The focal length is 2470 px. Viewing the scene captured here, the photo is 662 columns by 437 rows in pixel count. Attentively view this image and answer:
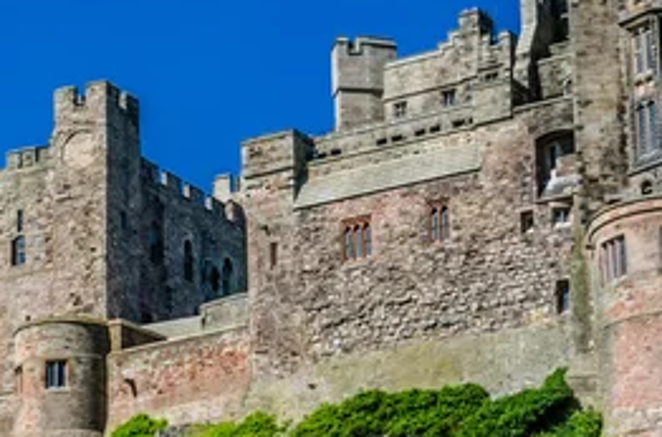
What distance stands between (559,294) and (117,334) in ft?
46.9

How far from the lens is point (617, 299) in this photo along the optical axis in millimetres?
59339

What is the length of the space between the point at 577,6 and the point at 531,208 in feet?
17.7

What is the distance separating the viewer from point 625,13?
63539 mm

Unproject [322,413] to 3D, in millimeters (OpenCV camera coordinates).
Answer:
(-230, 5089, 64555)

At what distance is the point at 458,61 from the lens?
7830 centimetres

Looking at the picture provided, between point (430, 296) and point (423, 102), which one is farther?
point (423, 102)

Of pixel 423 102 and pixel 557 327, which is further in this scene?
pixel 423 102

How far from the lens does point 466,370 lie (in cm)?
6409

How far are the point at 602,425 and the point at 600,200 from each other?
653cm

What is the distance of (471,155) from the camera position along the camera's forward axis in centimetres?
6692

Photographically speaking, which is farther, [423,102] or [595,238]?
[423,102]

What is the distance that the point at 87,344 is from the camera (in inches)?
2778

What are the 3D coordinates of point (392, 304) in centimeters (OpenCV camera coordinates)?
(166, 231, 6643)

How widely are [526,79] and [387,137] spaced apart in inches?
181

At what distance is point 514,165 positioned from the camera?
65864 millimetres

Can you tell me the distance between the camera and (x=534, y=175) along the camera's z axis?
6530cm

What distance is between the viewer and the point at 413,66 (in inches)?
3143

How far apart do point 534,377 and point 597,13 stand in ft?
31.8

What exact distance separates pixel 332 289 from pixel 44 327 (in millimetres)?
8860

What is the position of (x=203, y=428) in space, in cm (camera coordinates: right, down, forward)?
(-351, 578, 6792)
